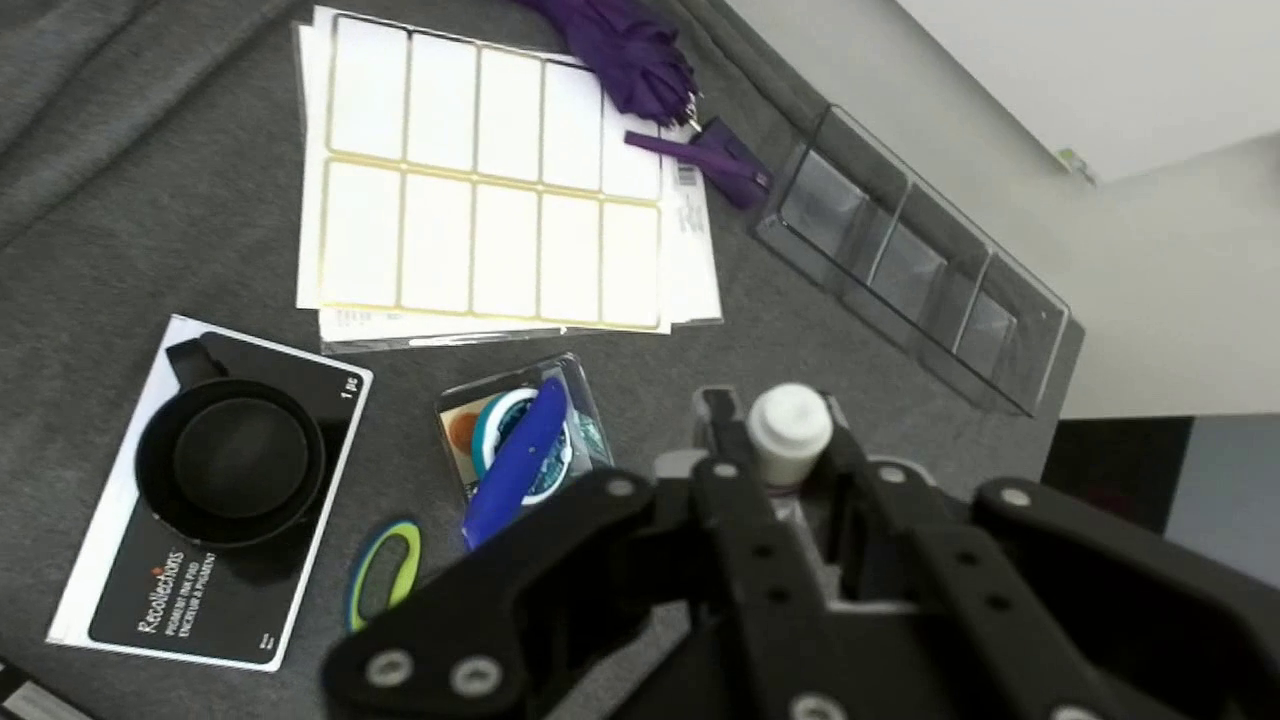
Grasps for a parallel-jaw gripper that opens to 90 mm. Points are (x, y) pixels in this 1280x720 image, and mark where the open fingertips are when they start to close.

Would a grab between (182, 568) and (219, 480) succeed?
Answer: Yes

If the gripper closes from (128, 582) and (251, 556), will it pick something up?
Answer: No

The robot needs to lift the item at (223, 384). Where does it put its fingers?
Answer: [[252, 501], [271, 553]]

